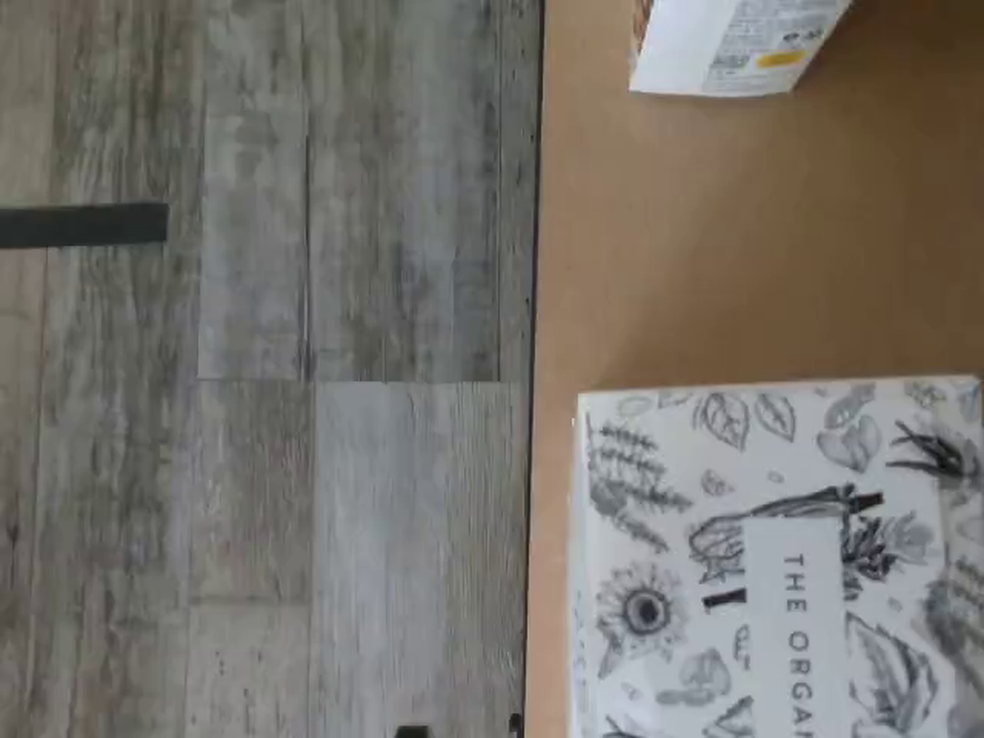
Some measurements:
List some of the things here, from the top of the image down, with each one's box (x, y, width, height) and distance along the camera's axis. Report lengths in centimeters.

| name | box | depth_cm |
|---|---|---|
| black tape strip | [0, 201, 169, 48] | 42.0 |
| white floral box | [569, 377, 415, 361] | 14.3 |

